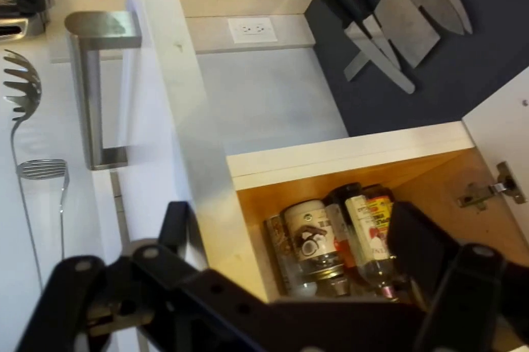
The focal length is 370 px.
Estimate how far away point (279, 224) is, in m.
0.71
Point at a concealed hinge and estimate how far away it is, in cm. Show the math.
Position in the image: (480, 193)
Edge pixels: (468, 206), (515, 180)
Apparent span = √((515 - 468)² + (206 - 180)²) = 54 px
Physical span ≈ 8.5 cm
Distance from the camera = focal length · physical span / apparent span = 370 · 8.5 / 54 = 58.2 cm
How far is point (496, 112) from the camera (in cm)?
56.5
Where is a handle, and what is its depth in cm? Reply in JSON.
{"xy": [109, 33], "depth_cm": 19.0}
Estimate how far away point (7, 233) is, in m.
0.73
